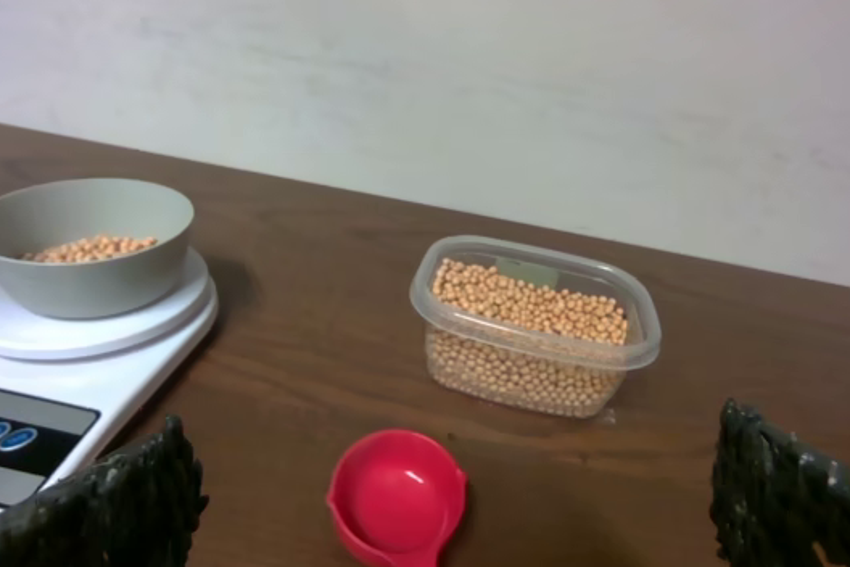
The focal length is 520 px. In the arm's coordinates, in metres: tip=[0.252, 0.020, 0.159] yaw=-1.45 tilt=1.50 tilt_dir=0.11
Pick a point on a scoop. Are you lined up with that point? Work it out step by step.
Scoop: at (396, 495)
Going straight down, the gripper lands: below the picture
Offset right in the picture: about -0.005 m
Offset up in the picture: about 0.115 m
Picture right, in the arm's axes = (cos(yaw), sin(yaw)) = (cos(-1.45), sin(-1.45)) = (0.121, -0.993)
Picture up, in the arm's axes = (-sin(yaw), cos(yaw)) = (0.993, 0.121)
Move = offset right * picture right + offset up * picture up = -0.005 * (0.121, -0.993) + 0.115 * (0.993, 0.121) = (0.114, 0.019) m
New position = tip + move = (0.252, 0.020) + (0.114, 0.019) = (0.366, 0.039) m
Distance to move = sqrt(0.114^2 + 0.019^2) = 0.116 m
Lined up (within 0.02 m)? 0.116 >= 0.02, so no
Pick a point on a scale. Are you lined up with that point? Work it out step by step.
Scale: at (47, 380)
Going straight down, the gripper lands: below the picture
Offset right in the picture: about -0.203 m
Offset up in the picture: about 0.156 m
Picture right, in the arm's axes = (cos(yaw), sin(yaw)) = (cos(-1.45), sin(-1.45)) = (0.121, -0.993)
Picture up, in the arm's axes = (-sin(yaw), cos(yaw)) = (0.993, 0.121)
Move = offset right * picture right + offset up * picture up = -0.203 * (0.121, -0.993) + 0.156 * (0.993, 0.121) = (0.130, 0.220) m
New position = tip + move = (0.252, 0.020) + (0.130, 0.220) = (0.382, 0.240) m
Distance to move = sqrt(0.130^2 + 0.220^2) = 0.256 m
Lined up (within 0.02 m)? 0.256 >= 0.02, so no
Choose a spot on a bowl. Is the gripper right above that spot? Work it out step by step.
Bowl: at (65, 211)
Going straight down, the gripper lands: below the picture
Offset right in the picture: about -0.248 m
Offset up in the picture: about 0.260 m
Picture right, in the arm's axes = (cos(yaw), sin(yaw)) = (cos(-1.45), sin(-1.45)) = (0.121, -0.993)
Picture up, in the arm's axes = (-sin(yaw), cos(yaw)) = (0.993, 0.121)
Move = offset right * picture right + offset up * picture up = -0.248 * (0.121, -0.993) + 0.260 * (0.993, 0.121) = (0.228, 0.278) m
New position = tip + move = (0.252, 0.020) + (0.228, 0.278) = (0.480, 0.298) m
Distance to move = sqrt(0.228^2 + 0.278^2) = 0.360 m
Lined up (within 0.02 m)? 0.360 >= 0.02, so no
